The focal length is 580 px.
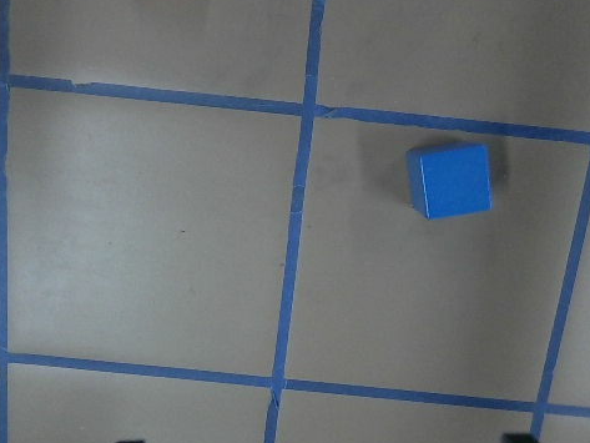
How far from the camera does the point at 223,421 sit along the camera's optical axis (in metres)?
0.519

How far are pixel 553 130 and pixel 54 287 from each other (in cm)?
43.8

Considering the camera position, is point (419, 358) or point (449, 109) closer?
point (449, 109)

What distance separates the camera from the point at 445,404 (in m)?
0.520

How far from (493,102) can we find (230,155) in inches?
8.53

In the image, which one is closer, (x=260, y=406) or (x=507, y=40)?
(x=507, y=40)

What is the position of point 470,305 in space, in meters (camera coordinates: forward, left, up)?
(0.502, -0.152, -0.073)

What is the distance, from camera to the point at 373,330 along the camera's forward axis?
1.657 ft

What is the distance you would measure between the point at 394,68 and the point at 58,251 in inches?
12.54

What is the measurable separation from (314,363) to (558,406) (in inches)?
8.82

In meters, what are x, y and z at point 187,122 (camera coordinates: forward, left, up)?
(0.468, 0.087, 0.080)

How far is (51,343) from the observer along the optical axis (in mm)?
503

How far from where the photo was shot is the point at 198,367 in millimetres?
509

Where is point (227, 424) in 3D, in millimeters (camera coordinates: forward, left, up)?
(520, 61, -186)

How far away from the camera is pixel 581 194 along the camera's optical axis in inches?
19.10

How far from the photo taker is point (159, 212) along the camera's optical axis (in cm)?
48.2

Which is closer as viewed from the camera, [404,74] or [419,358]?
[404,74]

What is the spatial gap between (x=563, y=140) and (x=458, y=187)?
0.114 metres

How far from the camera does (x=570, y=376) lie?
0.516 metres

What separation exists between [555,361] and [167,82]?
0.411 metres

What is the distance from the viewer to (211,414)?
0.518 m
